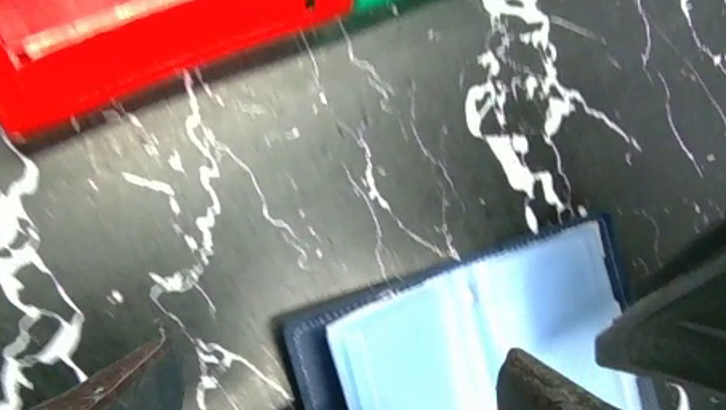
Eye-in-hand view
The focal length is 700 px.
**Question:** What's the range from the camera to the spot at 289,71, in inches?
**Answer:** ~10.5 inches.

**Question:** Tell me how far into the scene the spot at 84,100 sits, measured from the camera. (in inches)
**Answer:** ~8.3 inches.

**Question:** distance from camera to the spot at 129,183, in inches?
**Answer:** ~9.6 inches.

**Question:** Estimate the extra distance from the camera to the spot at 582,37 compared with the spot at 308,293. (in inches)
**Answer:** ~2.1 inches.

**Question:** Find the distance between the spot at 601,396 and the camera. (in inches)
**Answer:** ~11.8 inches.

